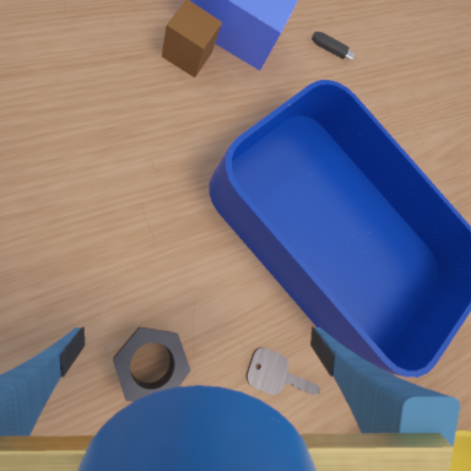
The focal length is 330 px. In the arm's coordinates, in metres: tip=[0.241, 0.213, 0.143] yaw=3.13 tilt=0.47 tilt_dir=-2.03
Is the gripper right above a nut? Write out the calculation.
Nut: at (167, 379)
Where the gripper would land: (180, 331)
Offset right in the image ≈ -0.010 m
Offset up in the image ≈ -0.026 m
Image right, in the arm's axes = (cos(yaw), sin(yaw)) = (cos(3.13), sin(3.13)) = (-1.000, 0.012)
Image up, in the arm's axes = (-sin(yaw), cos(yaw)) = (-0.012, -1.000)
Move = offset right × image right + offset up × image up = -0.010 × (-1.000, 0.012) + (-0.026) × (-0.012, -1.000) = (0.010, 0.026) m
Target = tip + move = (0.241, 0.213) + (0.010, 0.026) = (0.251, 0.239) m
Distance to move = √(0.010² + 0.026²) = 0.028 m
Lined up (within 0.02 m)? 0.028 ≥ 0.02, so no
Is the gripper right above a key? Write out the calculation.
Key: at (275, 373)
Where the gripper would land: (180, 331)
Offset right in the image ≈ 0.063 m
Offset up in the image ≈ -0.027 m
Image right, in the arm's axes = (cos(yaw), sin(yaw)) = (cos(3.13), sin(3.13)) = (-1.000, 0.012)
Image up, in the arm's axes = (-sin(yaw), cos(yaw)) = (-0.012, -1.000)
Move = offset right × image right + offset up × image up = 0.063 × (-1.000, 0.012) + (-0.027) × (-0.012, -1.000) = (-0.063, 0.028) m
Target = tip + move = (0.241, 0.213) + (-0.063, 0.028) = (0.178, 0.241) m
Distance to move = √((-0.063)² + 0.028²) = 0.069 m
Lined up (within 0.02 m)? 0.069 ≥ 0.02, so no
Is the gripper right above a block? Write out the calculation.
Block: at (190, 38)
Where the gripper would land: (180, 331)
Offset right in the image ≈ -0.001 m
Offset up in the image ≈ 0.199 m
Image right, in the arm's axes = (cos(yaw), sin(yaw)) = (cos(3.13), sin(3.13)) = (-1.000, 0.012)
Image up, in the arm's axes = (-sin(yaw), cos(yaw)) = (-0.012, -1.000)
Move = offset right × image right + offset up × image up = -0.001 × (-1.000, 0.012) + 0.199 × (-0.012, -1.000) = (-0.001, -0.199) m
Target = tip + move = (0.241, 0.213) + (-0.001, -0.199) = (0.240, 0.014) m
Distance to move = √((-0.001)² + (-0.199)²) = 0.199 m
Lined up (within 0.02 m)? 0.199 ≥ 0.02, so no
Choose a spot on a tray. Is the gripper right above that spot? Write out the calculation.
Tray: at (352, 228)
Where the gripper would land: (180, 331)
Offset right in the image ≈ 0.135 m
Offset up in the image ≈ 0.077 m
Image right, in the arm's axes = (cos(yaw), sin(yaw)) = (cos(3.13), sin(3.13)) = (-1.000, 0.012)
Image up, in the arm's axes = (-sin(yaw), cos(yaw)) = (-0.012, -1.000)
Move = offset right × image right + offset up × image up = 0.135 × (-1.000, 0.012) + 0.077 × (-0.012, -1.000) = (-0.136, -0.075) m
Target = tip + move = (0.241, 0.213) + (-0.136, -0.075) = (0.105, 0.138) m
Distance to move = √((-0.136)² + (-0.075)²) = 0.155 m
Lined up (within 0.02 m)? 0.155 ≥ 0.02, so no
